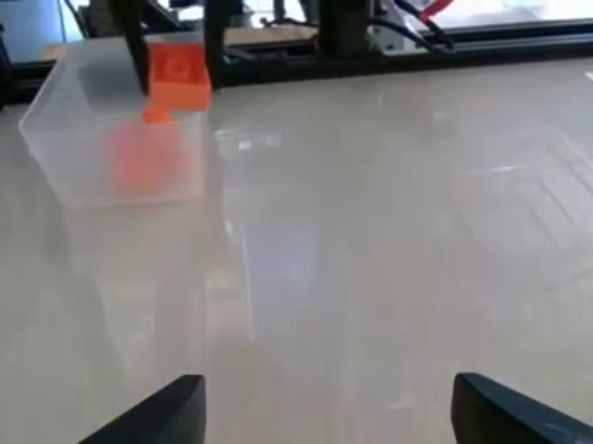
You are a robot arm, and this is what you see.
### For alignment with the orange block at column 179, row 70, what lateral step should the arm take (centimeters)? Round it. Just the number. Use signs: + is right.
-7

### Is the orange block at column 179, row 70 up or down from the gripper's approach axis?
up

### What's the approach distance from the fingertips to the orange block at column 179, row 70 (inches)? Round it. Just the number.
9

